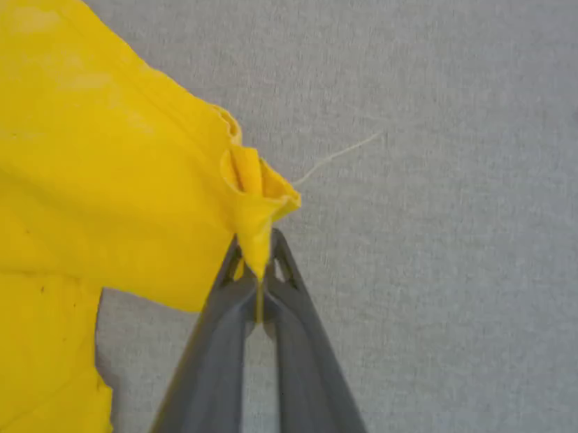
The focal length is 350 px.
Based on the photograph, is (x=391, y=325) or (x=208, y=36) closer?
(x=391, y=325)

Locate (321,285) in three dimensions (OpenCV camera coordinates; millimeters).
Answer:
(18, 38, 197)

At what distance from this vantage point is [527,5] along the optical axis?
0.249m

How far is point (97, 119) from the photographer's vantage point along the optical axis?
0.185 metres

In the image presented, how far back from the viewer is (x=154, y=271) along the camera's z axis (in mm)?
177

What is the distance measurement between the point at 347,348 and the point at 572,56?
244mm

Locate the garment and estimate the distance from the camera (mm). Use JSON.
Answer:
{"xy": [7, 184], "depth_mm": 173}

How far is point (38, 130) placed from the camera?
179mm

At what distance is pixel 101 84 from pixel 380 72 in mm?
175

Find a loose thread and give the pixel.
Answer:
[335,155]

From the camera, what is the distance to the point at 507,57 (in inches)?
9.33

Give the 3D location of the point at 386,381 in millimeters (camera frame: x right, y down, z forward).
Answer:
(51, 88, 195)

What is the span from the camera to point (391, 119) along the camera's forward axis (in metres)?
0.220

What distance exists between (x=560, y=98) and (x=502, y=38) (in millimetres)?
53

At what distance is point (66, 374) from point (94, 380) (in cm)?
1.8

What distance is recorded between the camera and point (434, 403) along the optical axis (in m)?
0.198

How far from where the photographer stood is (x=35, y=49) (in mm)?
196

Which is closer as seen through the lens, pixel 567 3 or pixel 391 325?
pixel 391 325

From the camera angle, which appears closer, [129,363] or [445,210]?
[129,363]
